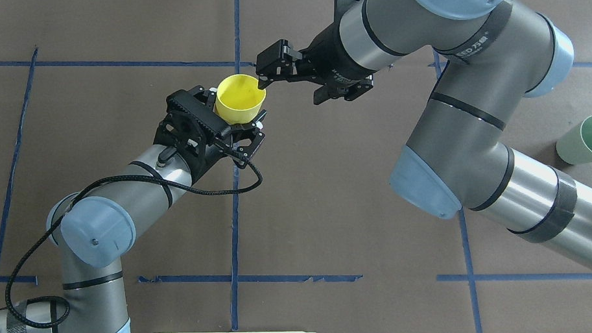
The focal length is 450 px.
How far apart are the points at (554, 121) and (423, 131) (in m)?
0.571
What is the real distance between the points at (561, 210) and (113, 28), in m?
0.802
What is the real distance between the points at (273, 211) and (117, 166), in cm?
29.4
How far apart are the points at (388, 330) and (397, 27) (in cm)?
53.1
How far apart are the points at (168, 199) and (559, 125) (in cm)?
75.2
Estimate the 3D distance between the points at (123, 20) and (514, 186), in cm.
76.0
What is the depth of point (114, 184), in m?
0.522
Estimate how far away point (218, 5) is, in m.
0.945
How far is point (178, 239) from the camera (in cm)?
77.8
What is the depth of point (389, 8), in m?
0.422
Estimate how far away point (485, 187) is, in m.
0.437
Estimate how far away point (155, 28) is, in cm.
92.8
